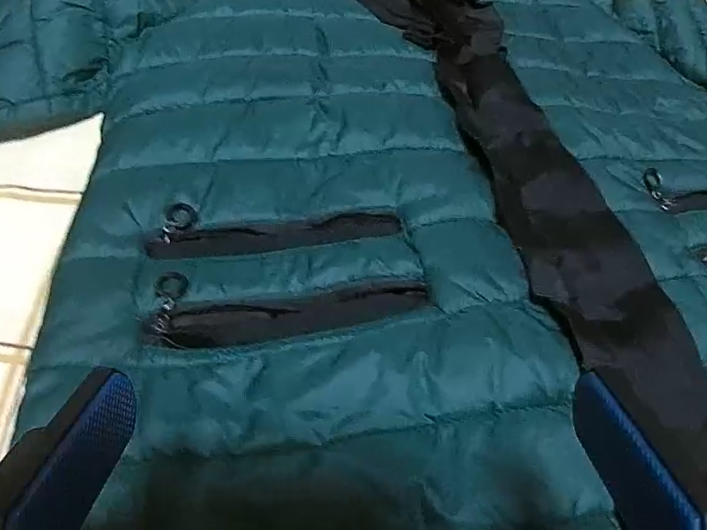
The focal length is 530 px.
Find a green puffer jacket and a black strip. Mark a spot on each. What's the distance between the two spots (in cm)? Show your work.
Green puffer jacket: at (353, 505), depth ~ 14.3 cm
Black strip: at (357, 225), depth ~ 22.8 cm
Difference across the image ~ 8.3 cm
Depth difference = 22.8 - 14.3 = 8.5 cm
Distance = sqrt(difference across the image**2 + depth difference**2) = sqrt(8.3**2 + 8.5**2) = 11.9 cm
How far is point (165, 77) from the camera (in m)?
0.289
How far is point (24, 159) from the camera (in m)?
0.276
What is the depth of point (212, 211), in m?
0.231
